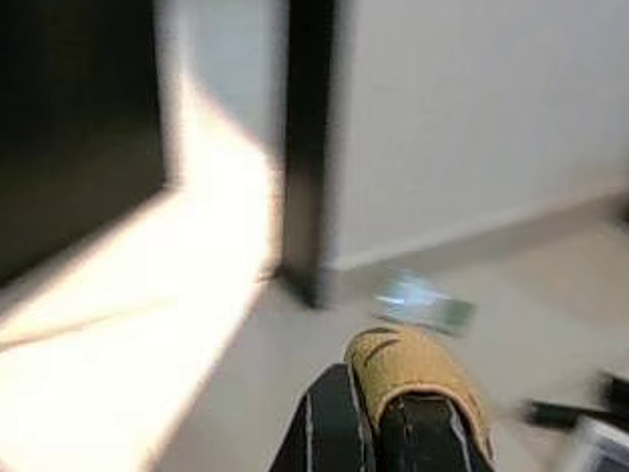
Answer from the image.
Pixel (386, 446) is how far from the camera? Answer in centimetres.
8 centimetres.

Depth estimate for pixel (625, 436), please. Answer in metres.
1.15 metres.

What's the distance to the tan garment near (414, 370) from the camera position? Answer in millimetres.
92 millimetres.

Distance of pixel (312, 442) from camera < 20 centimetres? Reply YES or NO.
YES.

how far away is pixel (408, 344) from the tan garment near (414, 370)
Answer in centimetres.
1 centimetre.

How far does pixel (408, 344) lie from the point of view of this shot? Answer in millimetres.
103 millimetres.

